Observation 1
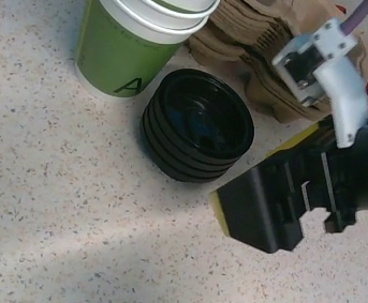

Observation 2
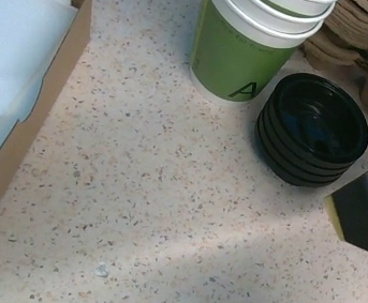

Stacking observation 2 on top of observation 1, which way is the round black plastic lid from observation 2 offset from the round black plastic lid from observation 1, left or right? right
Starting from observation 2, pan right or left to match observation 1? right
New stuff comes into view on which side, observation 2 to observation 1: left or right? right
